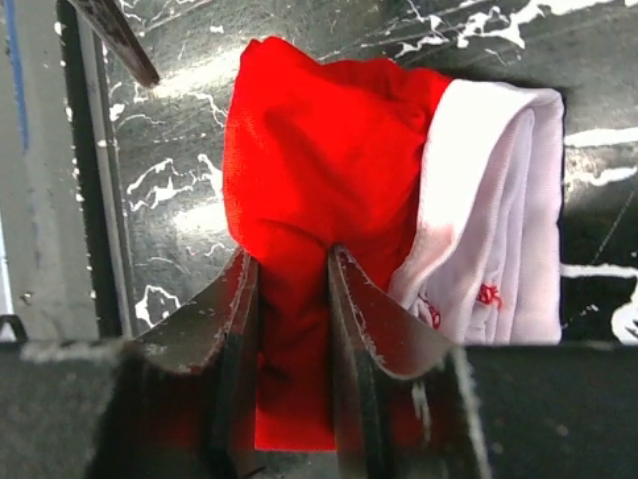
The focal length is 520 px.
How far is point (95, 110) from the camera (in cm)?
28.8
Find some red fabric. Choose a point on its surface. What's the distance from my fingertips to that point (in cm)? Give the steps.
Where the fingertips would meet: pixel (296, 255), depth ≈ 14.9 cm
Red fabric: pixel (322, 139), depth ≈ 12.5 cm
Forward = object depth - fingertip depth = 12.5 - 14.9 = -2.4 cm
Right of the fingertips ≈ 0.6 cm
Down from the fingertips ≈ -3.1 cm
Distance = √(forward² + right² + down²) = √((-2.4)² + 0.6² + (-3.1)²) = 4.0 cm
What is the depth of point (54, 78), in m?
0.307
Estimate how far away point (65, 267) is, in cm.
31.7
